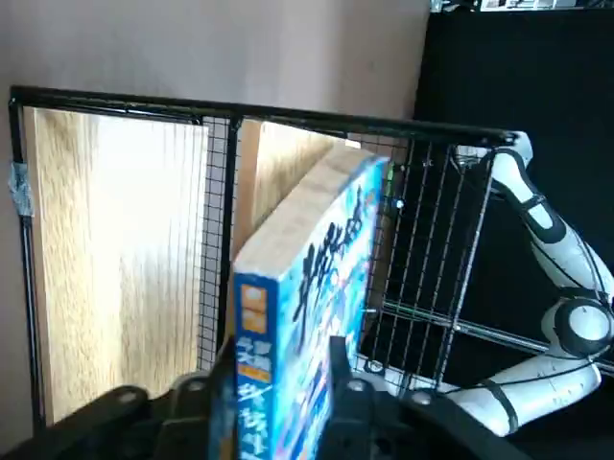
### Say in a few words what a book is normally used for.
Reading

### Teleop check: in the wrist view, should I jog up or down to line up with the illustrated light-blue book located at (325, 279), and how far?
Up: 3.3 cm

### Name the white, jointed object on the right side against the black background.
A robot arm

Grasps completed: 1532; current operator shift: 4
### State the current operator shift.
The current operator shift is 4.

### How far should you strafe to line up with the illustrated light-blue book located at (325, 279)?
Right: 1.5 cm

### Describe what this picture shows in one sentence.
A black gripper holds a thick, colorful paperback in front of a black wire-mesh rack with light wooden boards, with a white robot arm at the right.

